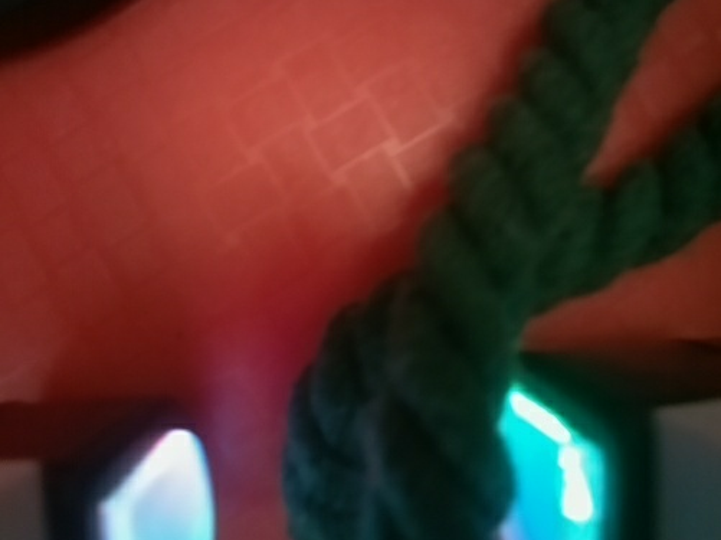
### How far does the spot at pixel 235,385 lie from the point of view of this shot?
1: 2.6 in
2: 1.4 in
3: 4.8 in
1

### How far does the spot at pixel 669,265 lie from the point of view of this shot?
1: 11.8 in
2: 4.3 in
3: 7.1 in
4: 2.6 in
4

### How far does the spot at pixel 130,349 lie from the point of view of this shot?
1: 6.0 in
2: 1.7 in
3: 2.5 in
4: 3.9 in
3

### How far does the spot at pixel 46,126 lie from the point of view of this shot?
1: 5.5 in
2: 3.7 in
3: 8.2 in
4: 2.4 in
4

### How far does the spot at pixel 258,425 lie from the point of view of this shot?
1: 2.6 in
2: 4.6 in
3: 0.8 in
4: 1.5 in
1

